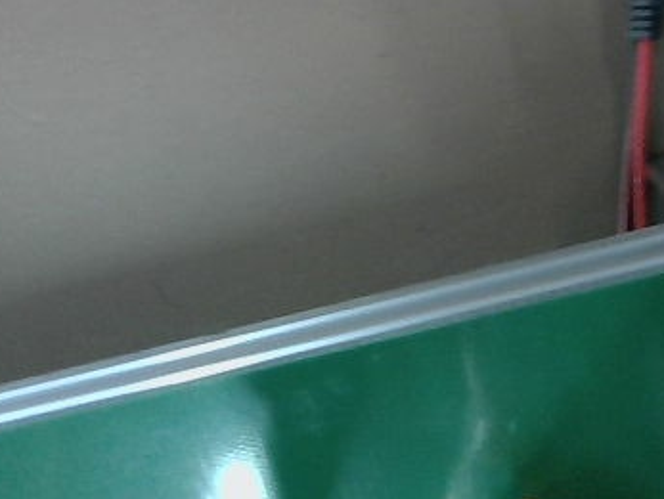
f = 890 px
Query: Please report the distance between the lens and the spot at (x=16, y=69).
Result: roughly 22.2cm
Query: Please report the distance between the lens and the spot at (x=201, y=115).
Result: roughly 21.8cm
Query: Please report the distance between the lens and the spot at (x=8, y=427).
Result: roughly 16.6cm
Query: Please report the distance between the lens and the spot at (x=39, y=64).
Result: roughly 22.1cm
